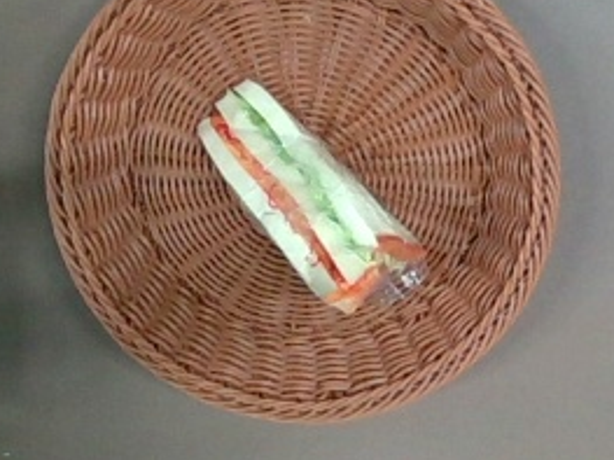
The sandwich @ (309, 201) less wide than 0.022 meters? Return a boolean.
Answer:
False
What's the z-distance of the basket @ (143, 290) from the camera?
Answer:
Maybe 55.8 centimeters.
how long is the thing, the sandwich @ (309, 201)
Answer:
close to 16.5 centimeters
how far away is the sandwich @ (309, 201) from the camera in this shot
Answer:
Approximately 47.6 centimeters.
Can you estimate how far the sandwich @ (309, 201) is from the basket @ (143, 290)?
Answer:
roughly 14.6 centimeters
